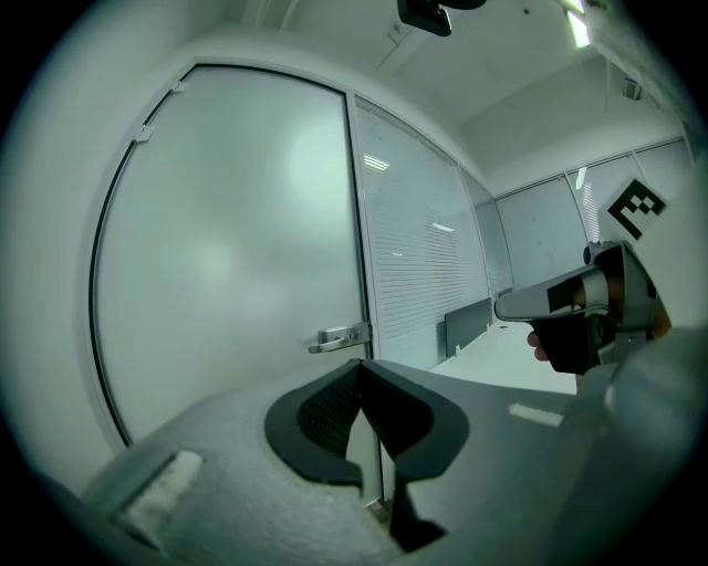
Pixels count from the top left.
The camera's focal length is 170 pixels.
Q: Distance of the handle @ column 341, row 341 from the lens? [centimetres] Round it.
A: About 50 cm.
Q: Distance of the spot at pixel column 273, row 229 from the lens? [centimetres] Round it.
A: About 44 cm.
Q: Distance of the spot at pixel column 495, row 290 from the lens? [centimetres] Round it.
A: About 130 cm.
